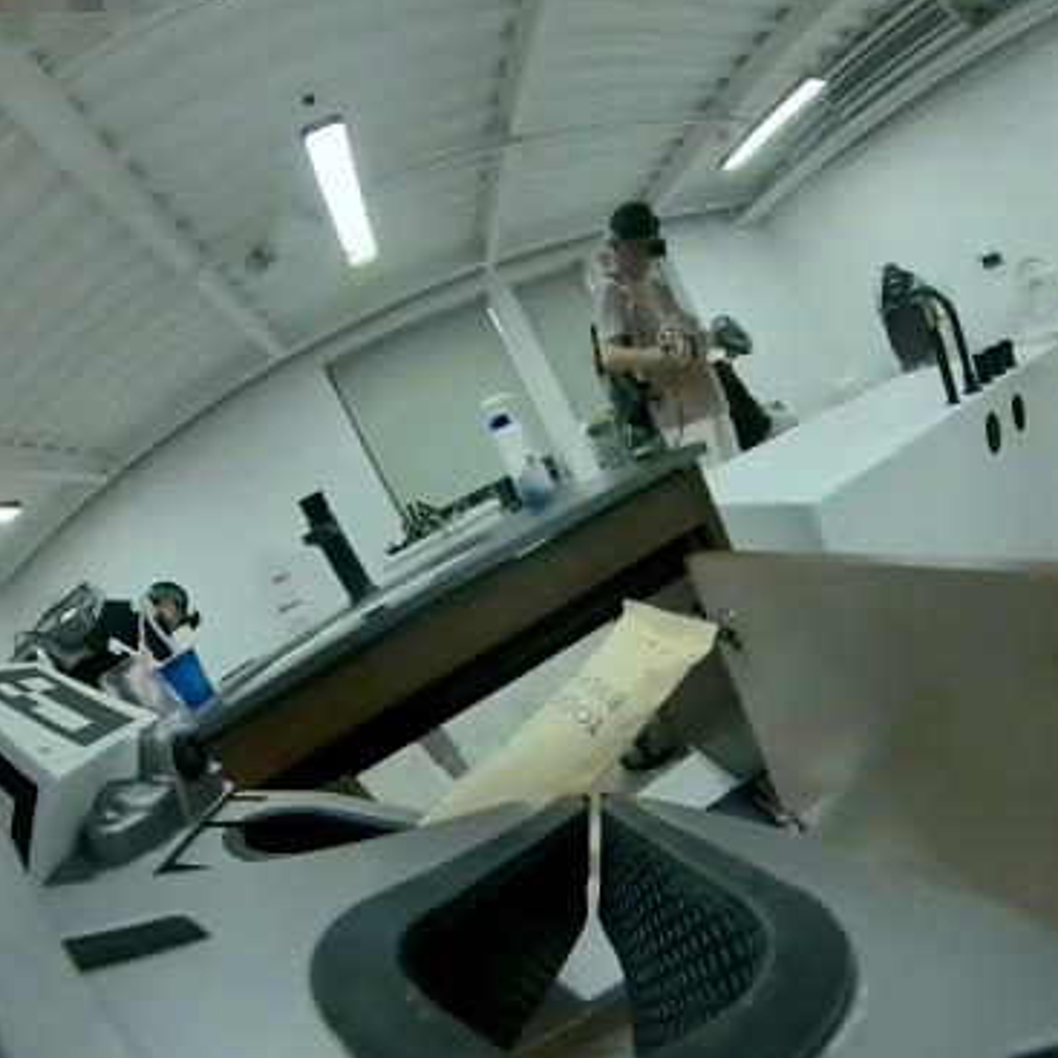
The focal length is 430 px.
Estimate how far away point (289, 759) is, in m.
0.287
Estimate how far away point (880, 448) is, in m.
0.786
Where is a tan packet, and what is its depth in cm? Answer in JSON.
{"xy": [580, 730], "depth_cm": 14.9}
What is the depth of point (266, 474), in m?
3.112
